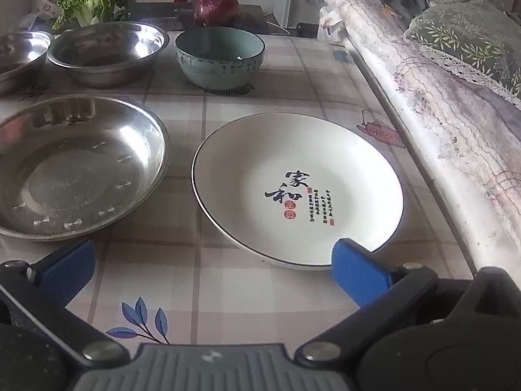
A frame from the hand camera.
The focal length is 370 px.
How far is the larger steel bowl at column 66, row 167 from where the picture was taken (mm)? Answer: 344 mm
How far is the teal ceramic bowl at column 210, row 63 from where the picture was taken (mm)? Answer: 413 mm
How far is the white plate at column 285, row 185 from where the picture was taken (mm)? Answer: 328 mm
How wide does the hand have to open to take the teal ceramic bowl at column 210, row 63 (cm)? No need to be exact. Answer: 10 cm
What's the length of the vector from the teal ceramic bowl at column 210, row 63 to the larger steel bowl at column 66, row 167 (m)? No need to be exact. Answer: 0.19 m
